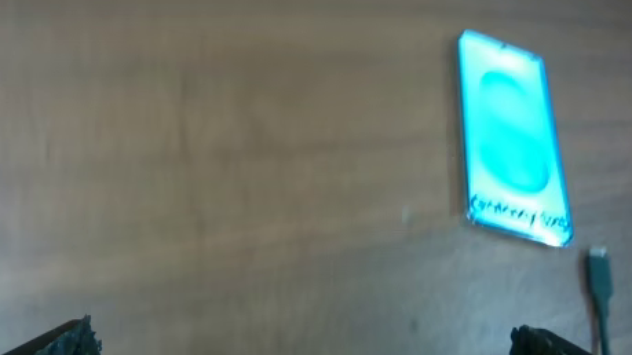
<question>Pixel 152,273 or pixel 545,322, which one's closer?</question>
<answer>Pixel 152,273 is nearer.</answer>
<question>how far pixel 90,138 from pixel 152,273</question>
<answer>~6.9 cm</answer>
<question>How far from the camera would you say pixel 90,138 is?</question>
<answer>Close to 20.1 cm.</answer>
